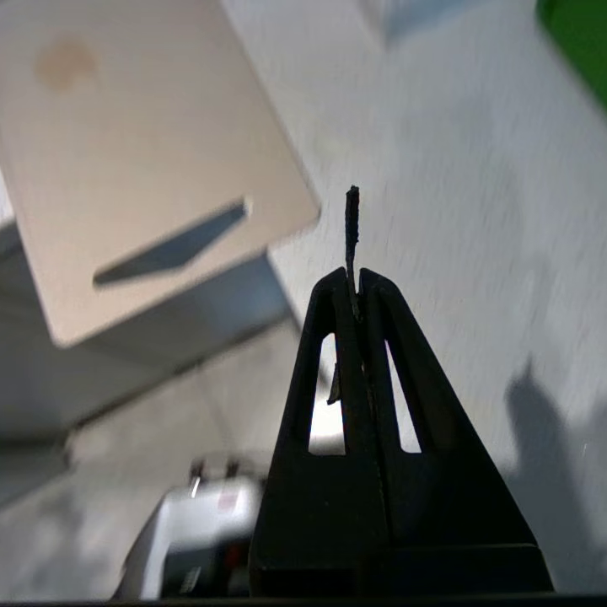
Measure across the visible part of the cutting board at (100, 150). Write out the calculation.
Actual span ~ 24.8 cm
Endpoints: (5, 180), (267, 99)
Apparent span = sqrt((267 - 5)**2 + (180 - 99)**2) = 274 px
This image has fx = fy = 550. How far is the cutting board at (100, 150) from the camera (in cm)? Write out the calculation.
Distance = focal length * actual span / apparent span = 550 * 24.8 / 274 = 49.8 cm
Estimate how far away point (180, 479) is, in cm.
123.4
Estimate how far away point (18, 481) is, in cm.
115.7
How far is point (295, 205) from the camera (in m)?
0.446
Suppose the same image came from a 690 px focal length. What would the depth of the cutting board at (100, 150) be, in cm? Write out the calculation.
Distance = focal length * actual span / apparent span = 690 * 24.8 / 274 = 62.5 cm
